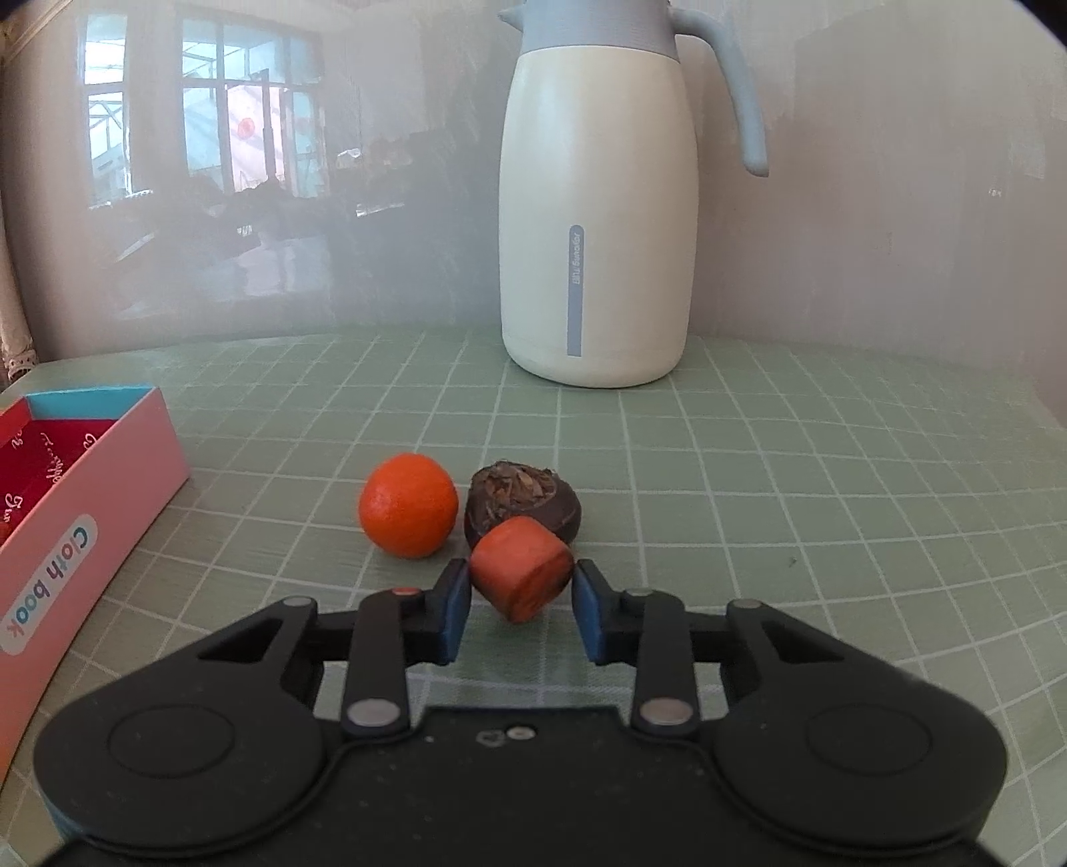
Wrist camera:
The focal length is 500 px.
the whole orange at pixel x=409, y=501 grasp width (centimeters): 3.6
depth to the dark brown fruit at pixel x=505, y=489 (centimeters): 18.8
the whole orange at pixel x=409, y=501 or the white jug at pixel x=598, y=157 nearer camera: whole orange
